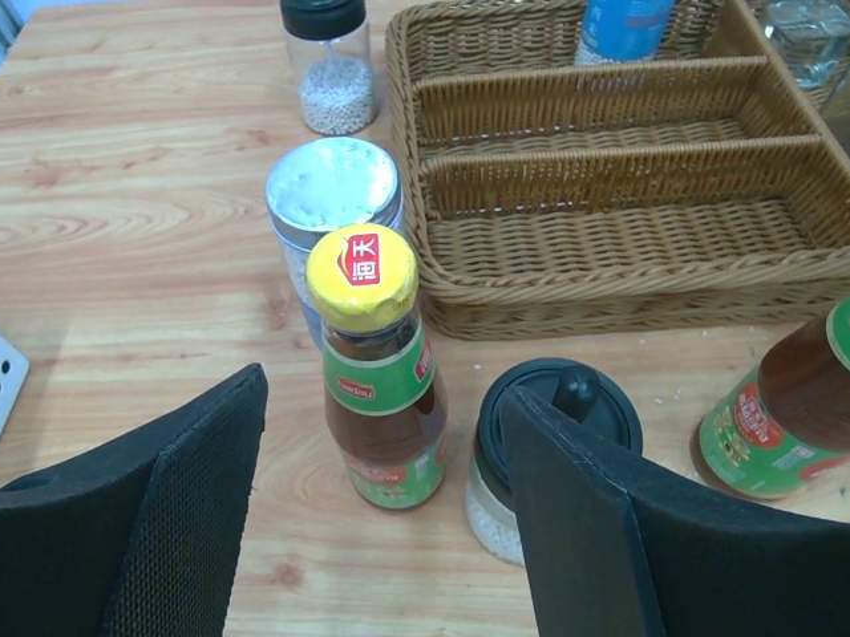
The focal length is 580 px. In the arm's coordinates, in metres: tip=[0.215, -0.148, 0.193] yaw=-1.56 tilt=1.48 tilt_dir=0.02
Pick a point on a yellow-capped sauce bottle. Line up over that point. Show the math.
Yellow-capped sauce bottle: at (380, 378)
Spot straight below the gripper: (404, 559)
Error right in the image: about -0.003 m
Error up in the image: about 0.023 m
Image right, in the arm's axes = (cos(yaw), sin(yaw)) = (cos(-1.56), sin(-1.56)) = (0.011, -1.000)
Image up, in the arm's axes = (-sin(yaw), cos(yaw)) = (1.000, 0.011)
Move = error right * image right + error up * image up = -0.003 * (0.011, -1.000) + 0.023 * (1.000, 0.011) = (0.023, 0.003) m
Target = tip + move = (0.215, -0.148) + (0.023, 0.003) = (0.238, -0.145) m
Length of the move = sqrt(0.023^2 + 0.003^2) = 0.023 m
Lined up before the move (within 0.02 m)? 0.023 >= 0.02, so no
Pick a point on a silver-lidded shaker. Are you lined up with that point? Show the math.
Silver-lidded shaker: at (334, 199)
Spot straight below the gripper: (404, 559)
Error right in the image: about -0.023 m
Error up in the image: about 0.106 m
Image right, in the arm's axes = (cos(yaw), sin(yaw)) = (cos(-1.56), sin(-1.56)) = (0.011, -1.000)
Image up, in the arm's axes = (-sin(yaw), cos(yaw)) = (1.000, 0.011)
Move = error right * image right + error up * image up = -0.023 * (0.011, -1.000) + 0.106 * (1.000, 0.011) = (0.106, 0.024) m
Target = tip + move = (0.215, -0.148) + (0.106, 0.024) = (0.321, -0.124) m
Length of the move = sqrt(0.106^2 + 0.024^2) = 0.109 m
Lined up (within 0.02 m)? 0.109 >= 0.02, so no
